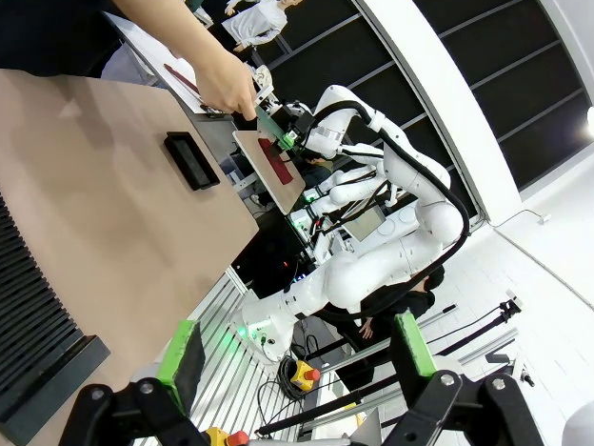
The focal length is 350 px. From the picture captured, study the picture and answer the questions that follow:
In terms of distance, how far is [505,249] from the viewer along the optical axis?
3.753 metres

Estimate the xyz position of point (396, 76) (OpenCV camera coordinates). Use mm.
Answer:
(1376, -2032, 4370)

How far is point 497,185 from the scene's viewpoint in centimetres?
431.5

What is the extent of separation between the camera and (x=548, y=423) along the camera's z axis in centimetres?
157.2

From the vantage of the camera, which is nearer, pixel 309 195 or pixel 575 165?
pixel 309 195

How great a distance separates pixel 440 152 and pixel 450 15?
1998 mm

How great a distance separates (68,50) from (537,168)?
5.599 meters

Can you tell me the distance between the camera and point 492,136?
418.4 cm

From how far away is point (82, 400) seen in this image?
7.9 centimetres

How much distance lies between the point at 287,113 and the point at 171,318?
48.6 centimetres

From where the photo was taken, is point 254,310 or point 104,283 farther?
point 254,310

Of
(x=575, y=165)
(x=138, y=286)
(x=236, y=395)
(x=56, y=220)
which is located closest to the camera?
(x=56, y=220)

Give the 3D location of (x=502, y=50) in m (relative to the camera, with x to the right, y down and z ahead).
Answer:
(2.902, -2.453, 3.861)

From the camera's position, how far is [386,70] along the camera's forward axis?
4.363m

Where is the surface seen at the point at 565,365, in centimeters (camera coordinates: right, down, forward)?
(202.6, 106.4, 186.6)

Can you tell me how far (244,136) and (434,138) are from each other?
11.185ft

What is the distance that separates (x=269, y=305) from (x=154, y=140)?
58.2 centimetres

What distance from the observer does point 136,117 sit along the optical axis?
0.808 metres

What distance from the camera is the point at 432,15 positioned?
3869 mm

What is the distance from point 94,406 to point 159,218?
2.179ft

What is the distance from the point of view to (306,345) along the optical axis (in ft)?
9.437

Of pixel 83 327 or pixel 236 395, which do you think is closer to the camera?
pixel 83 327

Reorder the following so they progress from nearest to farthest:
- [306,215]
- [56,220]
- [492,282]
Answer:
1. [56,220]
2. [306,215]
3. [492,282]
